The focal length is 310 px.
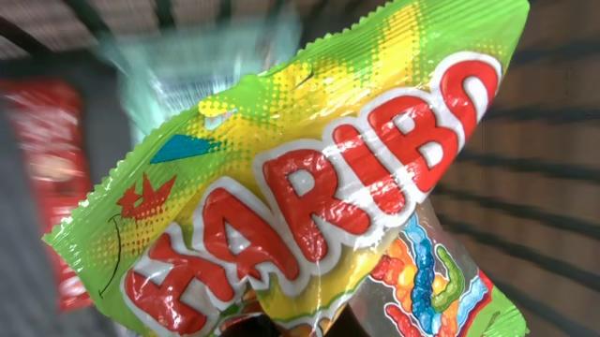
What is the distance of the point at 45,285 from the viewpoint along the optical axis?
0.665ft

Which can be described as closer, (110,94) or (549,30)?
(549,30)

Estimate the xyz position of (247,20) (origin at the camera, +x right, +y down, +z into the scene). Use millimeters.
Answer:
(-33, -93, 188)

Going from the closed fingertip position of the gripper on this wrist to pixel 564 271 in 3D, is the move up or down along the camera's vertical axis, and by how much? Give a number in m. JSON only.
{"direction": "down", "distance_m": 0.030}

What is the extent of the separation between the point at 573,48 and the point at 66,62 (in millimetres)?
278

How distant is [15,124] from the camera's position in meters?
0.18

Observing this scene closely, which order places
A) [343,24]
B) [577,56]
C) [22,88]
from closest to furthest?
[577,56]
[22,88]
[343,24]

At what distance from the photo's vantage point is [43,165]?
0.18 meters

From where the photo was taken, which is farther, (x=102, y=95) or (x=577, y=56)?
(x=102, y=95)

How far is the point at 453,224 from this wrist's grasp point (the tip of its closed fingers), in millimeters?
212

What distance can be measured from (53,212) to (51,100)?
7.1cm

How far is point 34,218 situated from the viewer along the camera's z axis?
0.19 m

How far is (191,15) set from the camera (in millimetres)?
176

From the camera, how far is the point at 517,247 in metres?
0.21

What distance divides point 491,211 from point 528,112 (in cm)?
7.9

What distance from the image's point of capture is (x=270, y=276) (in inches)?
3.17

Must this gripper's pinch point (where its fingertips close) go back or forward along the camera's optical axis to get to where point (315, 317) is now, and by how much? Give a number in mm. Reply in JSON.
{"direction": "back", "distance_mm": 33}

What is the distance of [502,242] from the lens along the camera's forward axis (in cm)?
22.3

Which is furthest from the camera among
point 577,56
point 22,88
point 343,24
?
point 343,24

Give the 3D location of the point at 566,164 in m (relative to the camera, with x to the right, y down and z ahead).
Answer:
(0.151, -0.003, 0.171)

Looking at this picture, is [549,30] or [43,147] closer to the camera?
[549,30]

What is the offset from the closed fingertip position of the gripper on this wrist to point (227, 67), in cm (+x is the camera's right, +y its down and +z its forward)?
(-4.5, -9.7, 9.3)

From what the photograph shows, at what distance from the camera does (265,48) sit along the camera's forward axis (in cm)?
19.5

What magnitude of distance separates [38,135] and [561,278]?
1.095 feet

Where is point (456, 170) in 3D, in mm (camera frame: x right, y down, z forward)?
(124, 1, 243)

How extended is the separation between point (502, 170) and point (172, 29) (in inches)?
9.07
